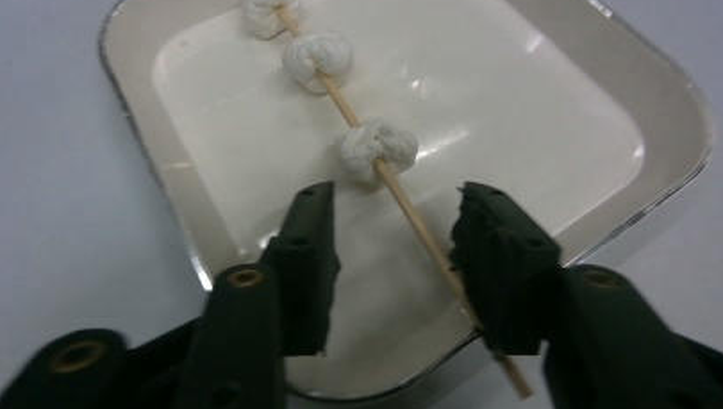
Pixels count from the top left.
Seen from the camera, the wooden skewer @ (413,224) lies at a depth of 9 cm.
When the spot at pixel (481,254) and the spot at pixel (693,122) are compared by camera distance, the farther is the spot at pixel (693,122).
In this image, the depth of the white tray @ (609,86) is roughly 13 cm.
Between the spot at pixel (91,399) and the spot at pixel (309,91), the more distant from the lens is the spot at pixel (309,91).
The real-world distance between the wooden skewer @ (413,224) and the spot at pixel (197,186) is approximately 7 cm.
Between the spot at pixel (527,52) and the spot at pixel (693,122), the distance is 6 cm.
